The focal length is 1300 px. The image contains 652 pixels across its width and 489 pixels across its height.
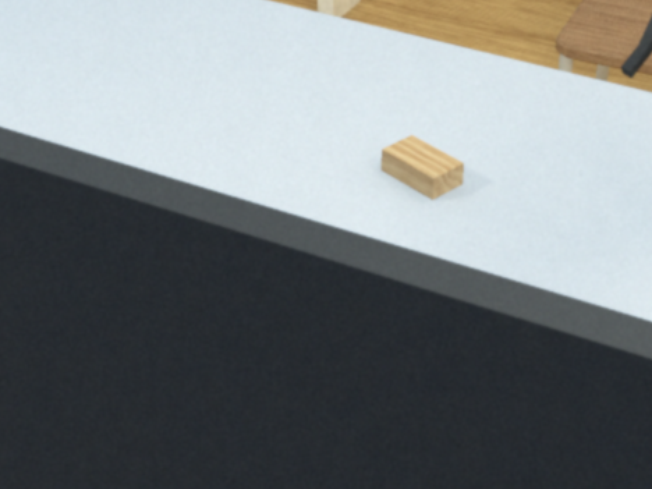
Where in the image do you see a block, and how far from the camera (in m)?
(422, 166), 1.471 m

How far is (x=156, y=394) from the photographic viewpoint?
0.58 metres

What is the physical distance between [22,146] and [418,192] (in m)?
0.96

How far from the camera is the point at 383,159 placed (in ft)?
4.95

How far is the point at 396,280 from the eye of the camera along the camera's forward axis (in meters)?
0.47

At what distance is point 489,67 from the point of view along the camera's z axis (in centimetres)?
173.4

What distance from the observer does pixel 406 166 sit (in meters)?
1.48

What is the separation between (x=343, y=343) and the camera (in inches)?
19.84

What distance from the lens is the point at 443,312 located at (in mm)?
471

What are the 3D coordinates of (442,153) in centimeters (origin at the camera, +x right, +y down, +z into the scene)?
(13.4, -10.4, 149.3)

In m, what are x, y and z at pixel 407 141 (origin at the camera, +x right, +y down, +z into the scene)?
(0.095, -0.120, 1.516)

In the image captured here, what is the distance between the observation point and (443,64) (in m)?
1.74
